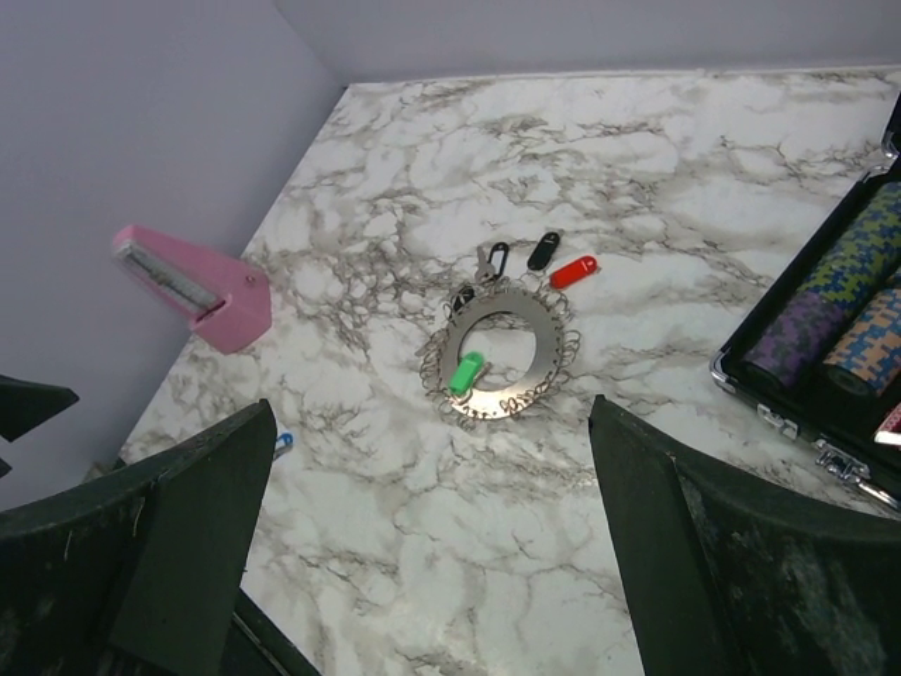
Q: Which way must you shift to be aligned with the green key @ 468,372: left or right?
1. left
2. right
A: 2. right
